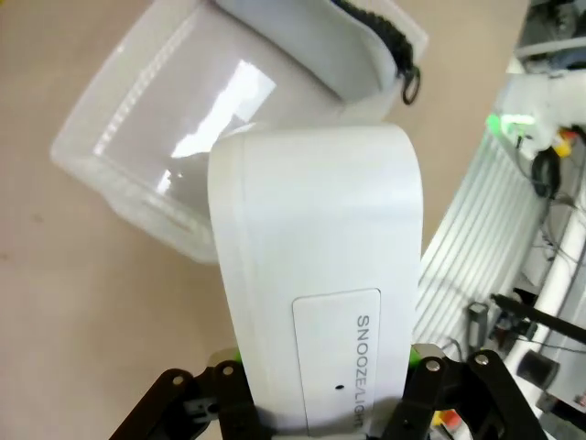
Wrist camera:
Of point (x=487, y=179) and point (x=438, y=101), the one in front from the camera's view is point (x=438, y=101).
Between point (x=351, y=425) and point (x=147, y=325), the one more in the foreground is point (x=351, y=425).
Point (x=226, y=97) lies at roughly 0.298 meters from the camera.
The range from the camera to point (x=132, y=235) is 0.290 meters.
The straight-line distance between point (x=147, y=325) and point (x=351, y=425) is 0.278 meters.
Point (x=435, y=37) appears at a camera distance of 0.376 meters.
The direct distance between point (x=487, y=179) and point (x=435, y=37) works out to 0.393 meters.
